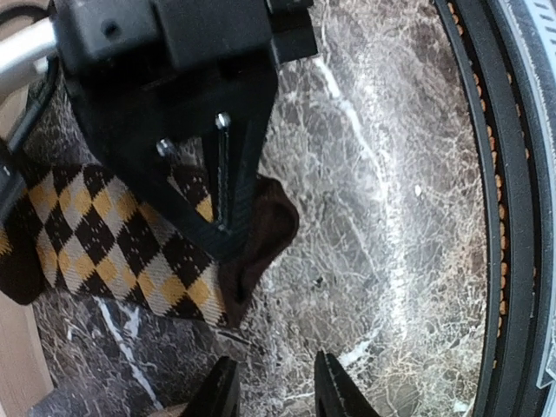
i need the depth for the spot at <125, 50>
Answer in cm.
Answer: 4.6 cm.
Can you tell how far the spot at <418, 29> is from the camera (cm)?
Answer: 13.5 cm.
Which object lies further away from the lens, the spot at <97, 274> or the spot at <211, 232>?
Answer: The spot at <97, 274>.
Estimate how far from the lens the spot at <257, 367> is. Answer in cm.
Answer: 14.4 cm.
